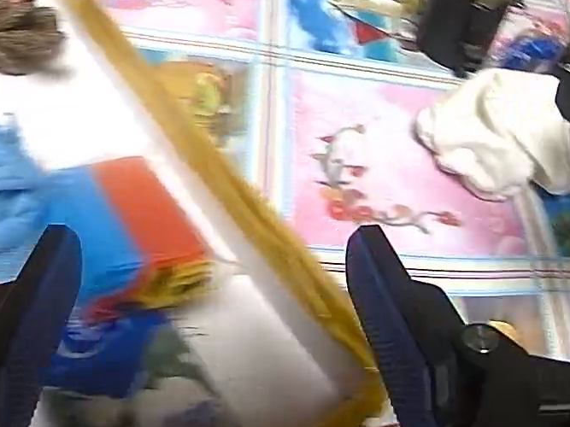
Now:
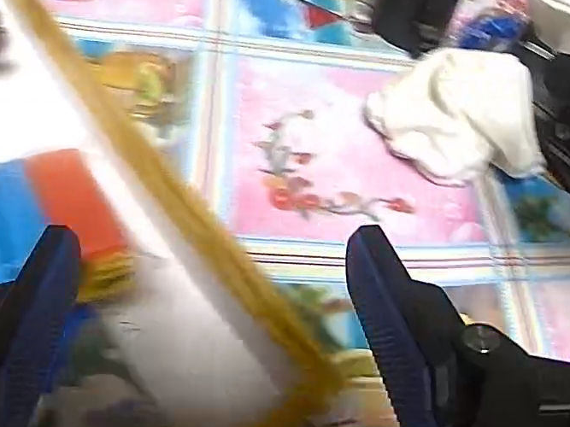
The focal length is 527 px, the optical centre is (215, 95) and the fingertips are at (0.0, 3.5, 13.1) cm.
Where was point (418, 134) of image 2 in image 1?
[465, 151]
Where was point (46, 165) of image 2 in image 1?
[114, 171]
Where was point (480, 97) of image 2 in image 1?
[524, 117]
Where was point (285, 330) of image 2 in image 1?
[351, 335]
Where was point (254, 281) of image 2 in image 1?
[324, 288]
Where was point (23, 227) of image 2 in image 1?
[96, 232]
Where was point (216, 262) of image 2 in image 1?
[285, 270]
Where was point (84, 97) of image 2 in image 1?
[147, 105]
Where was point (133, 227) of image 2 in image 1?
[205, 234]
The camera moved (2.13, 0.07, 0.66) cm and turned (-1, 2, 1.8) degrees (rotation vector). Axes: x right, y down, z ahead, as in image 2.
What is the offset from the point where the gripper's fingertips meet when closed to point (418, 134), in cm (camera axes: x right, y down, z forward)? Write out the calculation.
Same point in image 1: (465, 151)
Lens distortion: too large to triangulate
Depth ≈ 25.7 cm
Right of the camera ≈ 10.5 cm
Down from the camera ≈ 2.0 cm
From the fingertips = (right, down, depth) - fingertips = (10.5, 2.0, 25.7) - (0.0, 3.5, 13.1) = (10.5, -1.5, 12.6) cm
Between the fingers? no
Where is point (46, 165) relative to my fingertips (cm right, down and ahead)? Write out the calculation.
Same point in image 1: (114, 171)
Lens distortion: too large to triangulate
Depth ≈ 20.3 cm
Right of the camera ≈ -6.8 cm
Down from the camera ≈ 2.8 cm
From the fingertips = (right, down, depth) - fingertips = (-6.8, 2.8, 20.3) - (0.0, 3.5, 13.1) = (-6.8, -0.7, 7.2) cm
Between the fingers? no
